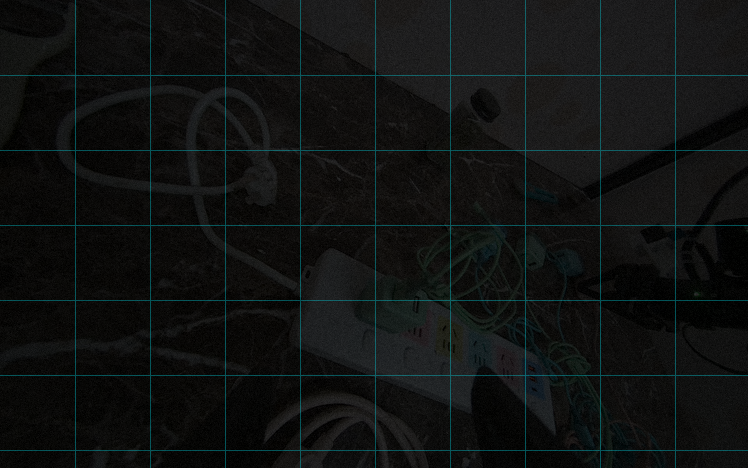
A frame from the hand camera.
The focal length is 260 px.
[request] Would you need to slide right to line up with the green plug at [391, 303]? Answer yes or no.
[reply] yes
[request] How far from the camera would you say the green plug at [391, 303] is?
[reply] roughly 7.3 inches
